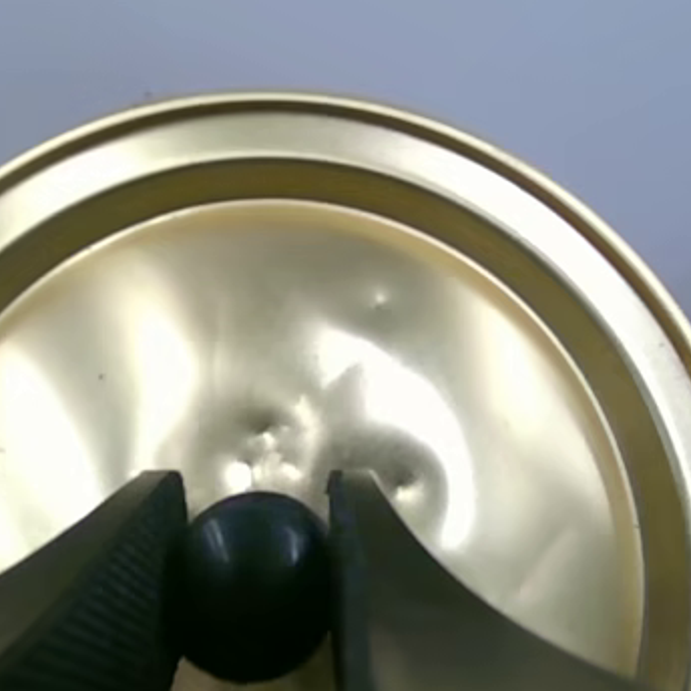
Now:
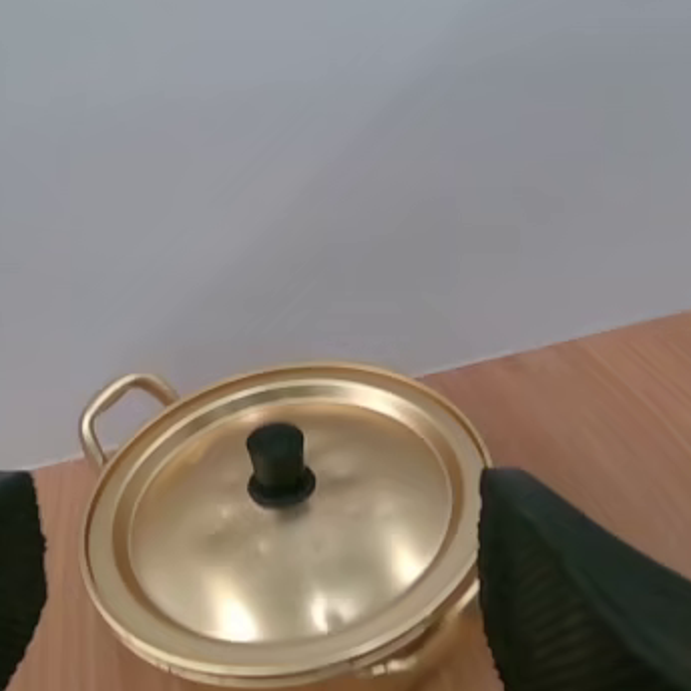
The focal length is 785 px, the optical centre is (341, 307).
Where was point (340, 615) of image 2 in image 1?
out of view
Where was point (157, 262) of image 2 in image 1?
hidden
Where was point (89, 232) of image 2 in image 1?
hidden
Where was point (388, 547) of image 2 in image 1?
out of view
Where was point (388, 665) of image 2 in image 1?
out of view
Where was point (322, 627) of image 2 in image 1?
out of view
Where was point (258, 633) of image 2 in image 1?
out of view
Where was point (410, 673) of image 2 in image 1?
out of view
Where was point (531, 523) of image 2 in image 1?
on the gripper
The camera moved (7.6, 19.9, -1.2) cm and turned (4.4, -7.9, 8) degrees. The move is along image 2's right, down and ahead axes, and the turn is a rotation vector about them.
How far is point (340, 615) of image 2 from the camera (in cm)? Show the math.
Same point in image 1: out of view, so can't triangulate
Depth ≈ 27.1 cm
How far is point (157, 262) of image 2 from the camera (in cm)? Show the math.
Same point in image 1: hidden, so can't triangulate
Depth ≈ 42.1 cm
